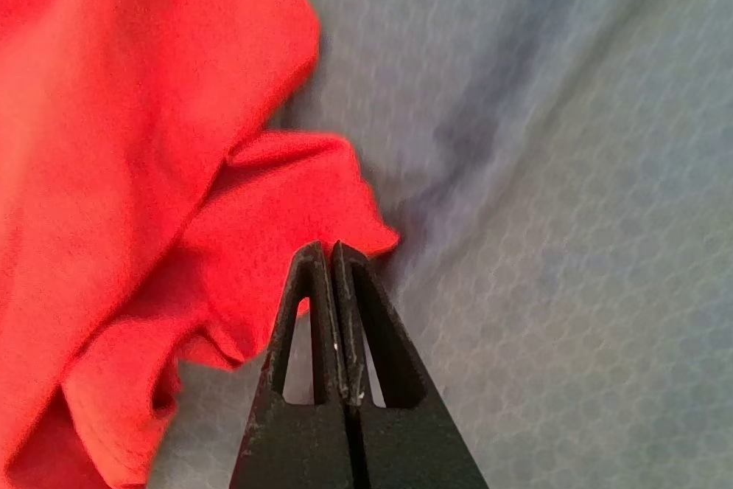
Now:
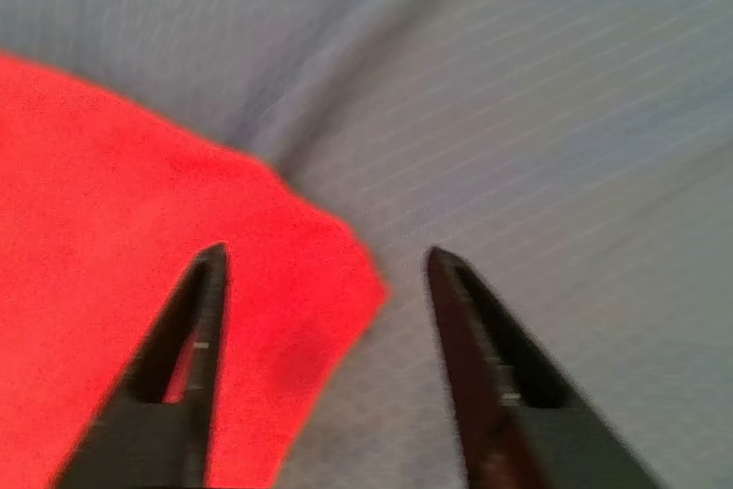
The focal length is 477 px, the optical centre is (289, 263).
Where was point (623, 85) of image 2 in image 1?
out of view
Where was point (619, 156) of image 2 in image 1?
out of view
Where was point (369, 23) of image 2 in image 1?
out of view
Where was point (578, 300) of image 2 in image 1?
out of view
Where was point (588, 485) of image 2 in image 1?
on the gripper
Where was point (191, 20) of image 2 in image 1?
out of view
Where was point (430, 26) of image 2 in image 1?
out of view
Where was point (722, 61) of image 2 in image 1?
out of view
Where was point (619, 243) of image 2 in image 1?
out of view
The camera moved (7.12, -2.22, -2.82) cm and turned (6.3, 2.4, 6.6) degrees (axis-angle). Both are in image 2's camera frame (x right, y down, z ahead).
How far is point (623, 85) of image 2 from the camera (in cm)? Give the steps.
Same point in image 1: out of view, so can't triangulate
Depth by eye ≈ 14.6 cm
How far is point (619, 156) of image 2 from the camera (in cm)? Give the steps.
Same point in image 1: out of view, so can't triangulate
Depth by eye ≈ 14.6 cm
